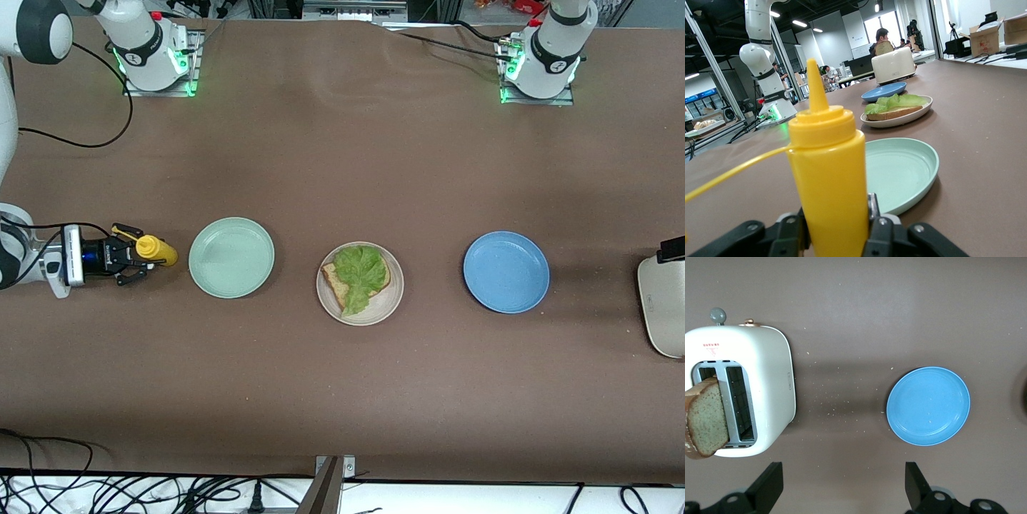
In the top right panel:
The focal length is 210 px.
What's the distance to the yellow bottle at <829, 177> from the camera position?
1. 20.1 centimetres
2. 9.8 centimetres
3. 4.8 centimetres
2
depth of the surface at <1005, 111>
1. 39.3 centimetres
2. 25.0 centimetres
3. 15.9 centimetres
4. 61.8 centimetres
1
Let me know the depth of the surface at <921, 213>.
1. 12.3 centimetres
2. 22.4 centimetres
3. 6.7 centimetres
2
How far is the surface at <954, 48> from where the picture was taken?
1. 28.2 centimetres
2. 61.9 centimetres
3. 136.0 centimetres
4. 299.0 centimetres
3
